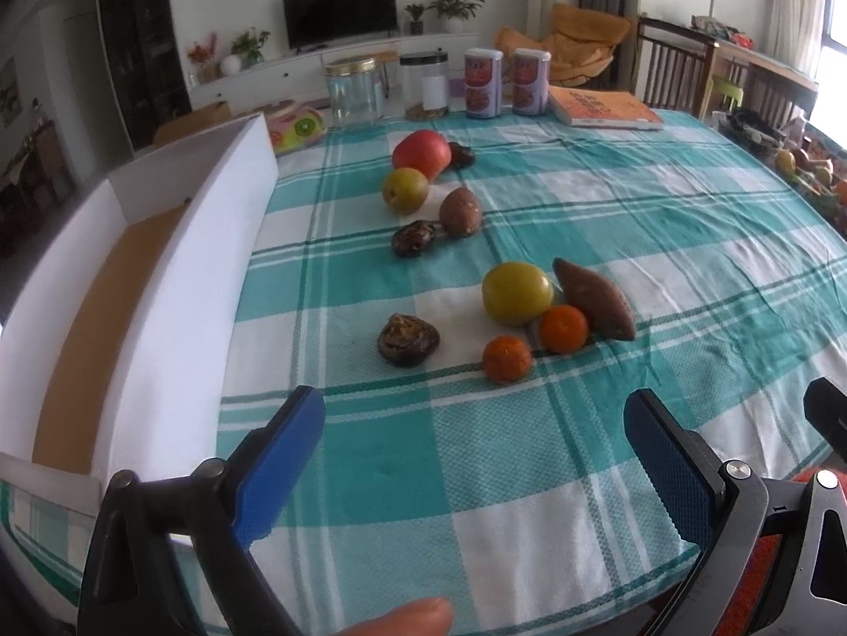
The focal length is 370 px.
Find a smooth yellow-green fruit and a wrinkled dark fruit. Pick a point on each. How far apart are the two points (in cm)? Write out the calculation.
Smooth yellow-green fruit: at (517, 290), depth ~ 25.0 cm
Wrinkled dark fruit: at (405, 341), depth ~ 24.0 cm
Offset across the image ~ 8.3 cm
Depth offset = 25.0 - 24.0 = 1.0 cm
Straight-line distance = sqrt(offset across the image**2 + depth offset**2) = sqrt(8.3**2 + 1.0**2) = 8.4 cm
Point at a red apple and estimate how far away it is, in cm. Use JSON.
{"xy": [424, 150], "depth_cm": 38.6}
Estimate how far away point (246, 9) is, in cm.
180.7
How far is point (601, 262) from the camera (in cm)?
33.1
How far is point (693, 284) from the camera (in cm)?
31.0
